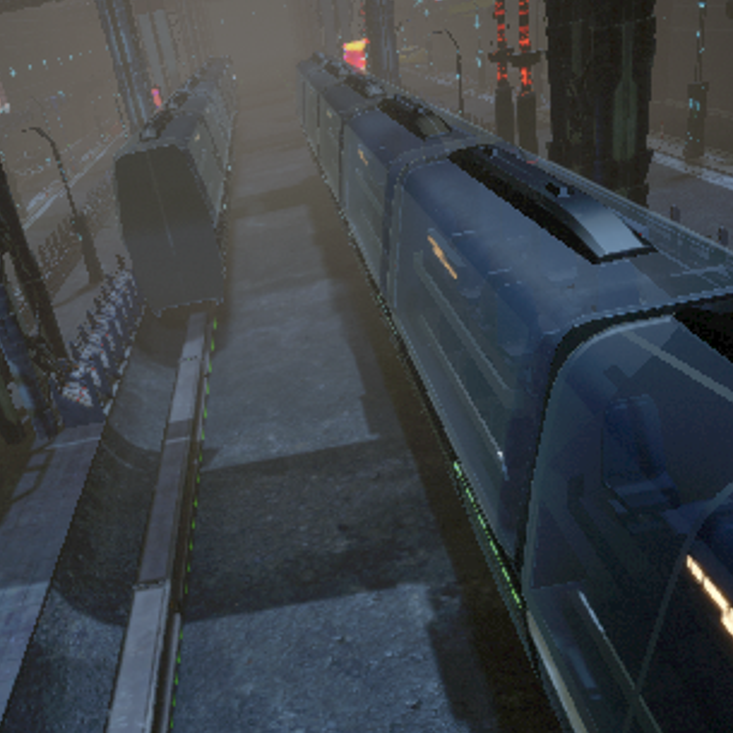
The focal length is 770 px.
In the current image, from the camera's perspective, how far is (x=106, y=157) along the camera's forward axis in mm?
62874

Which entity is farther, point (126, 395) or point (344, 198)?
point (344, 198)

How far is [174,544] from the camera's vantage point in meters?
13.4

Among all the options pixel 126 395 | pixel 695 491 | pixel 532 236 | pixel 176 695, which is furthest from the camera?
pixel 126 395

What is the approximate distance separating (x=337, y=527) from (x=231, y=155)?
31.3m

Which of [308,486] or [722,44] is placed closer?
[308,486]

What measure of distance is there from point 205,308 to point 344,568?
14059mm

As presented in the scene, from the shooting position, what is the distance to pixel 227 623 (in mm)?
12363

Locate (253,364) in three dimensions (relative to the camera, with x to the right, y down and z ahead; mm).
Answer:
(-3391, 7, 22375)

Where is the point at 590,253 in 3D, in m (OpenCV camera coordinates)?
(2.11, -1.04, 8.01)

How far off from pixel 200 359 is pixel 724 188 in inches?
686

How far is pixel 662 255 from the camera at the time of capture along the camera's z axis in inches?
807

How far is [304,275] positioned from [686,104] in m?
21.9

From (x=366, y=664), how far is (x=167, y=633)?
10.4 ft

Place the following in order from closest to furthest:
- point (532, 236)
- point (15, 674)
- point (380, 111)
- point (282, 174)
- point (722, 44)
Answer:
point (15, 674), point (532, 236), point (380, 111), point (722, 44), point (282, 174)

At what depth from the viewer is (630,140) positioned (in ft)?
54.5

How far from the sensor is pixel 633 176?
16.9 meters

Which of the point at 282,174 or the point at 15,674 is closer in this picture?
the point at 15,674

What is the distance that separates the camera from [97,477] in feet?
51.9

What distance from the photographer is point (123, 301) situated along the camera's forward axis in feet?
74.8

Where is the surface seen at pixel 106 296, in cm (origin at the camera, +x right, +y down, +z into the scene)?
(-825, -213, 2387)

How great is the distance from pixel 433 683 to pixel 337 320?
1512 centimetres

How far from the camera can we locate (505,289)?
964cm
